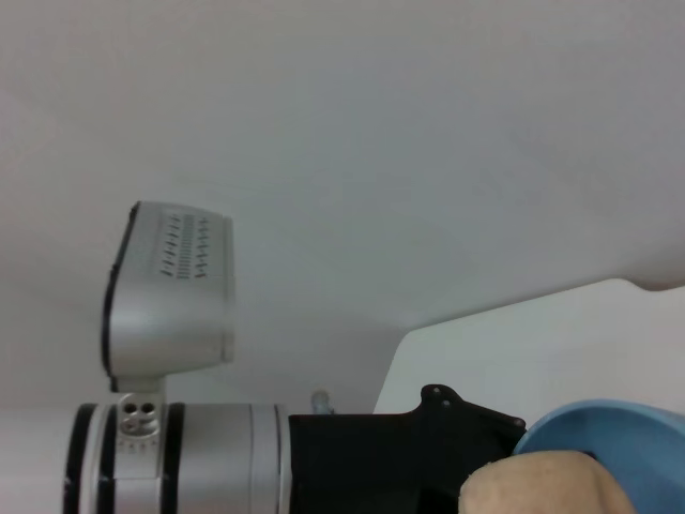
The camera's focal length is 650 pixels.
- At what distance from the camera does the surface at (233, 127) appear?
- roughly 571 mm
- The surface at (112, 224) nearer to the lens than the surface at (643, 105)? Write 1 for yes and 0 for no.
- 0
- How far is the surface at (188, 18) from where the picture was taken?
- roughly 468 mm
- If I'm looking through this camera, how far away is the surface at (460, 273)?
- roughly 652 mm
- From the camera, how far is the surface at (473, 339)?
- roughly 708 mm
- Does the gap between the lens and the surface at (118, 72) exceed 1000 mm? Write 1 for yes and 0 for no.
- 0
